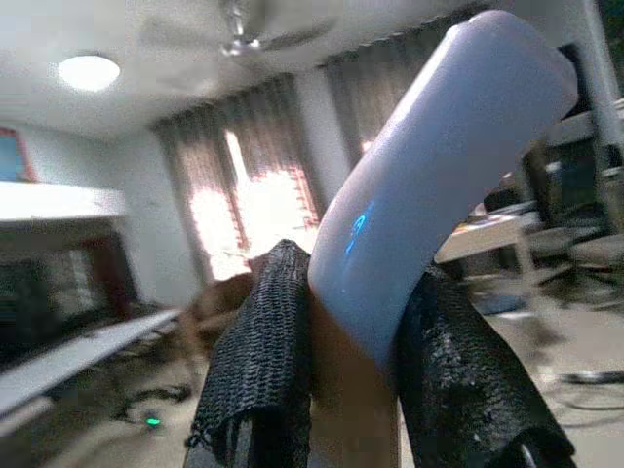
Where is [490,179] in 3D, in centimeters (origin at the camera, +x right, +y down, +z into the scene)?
(3.4, -1.0, 7.5)

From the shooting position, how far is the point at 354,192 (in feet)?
0.25

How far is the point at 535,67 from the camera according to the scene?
0.07 m

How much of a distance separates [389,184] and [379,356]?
3.2cm

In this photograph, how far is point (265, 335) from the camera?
0.211ft

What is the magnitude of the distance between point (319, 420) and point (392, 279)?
0.111 feet

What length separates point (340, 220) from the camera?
3.03 inches

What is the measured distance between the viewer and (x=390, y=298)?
0.07 m

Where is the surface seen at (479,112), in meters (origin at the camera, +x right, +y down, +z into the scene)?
(0.030, -0.021, 0.071)

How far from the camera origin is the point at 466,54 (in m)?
0.07

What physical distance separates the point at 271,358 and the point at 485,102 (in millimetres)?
57

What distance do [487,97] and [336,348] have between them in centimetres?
5.4

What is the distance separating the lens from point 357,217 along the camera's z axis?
0.244 ft

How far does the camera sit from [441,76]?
73 mm

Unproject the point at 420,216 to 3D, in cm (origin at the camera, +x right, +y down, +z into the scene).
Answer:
(2.0, -0.3, 7.3)

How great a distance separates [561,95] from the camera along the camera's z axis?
72mm
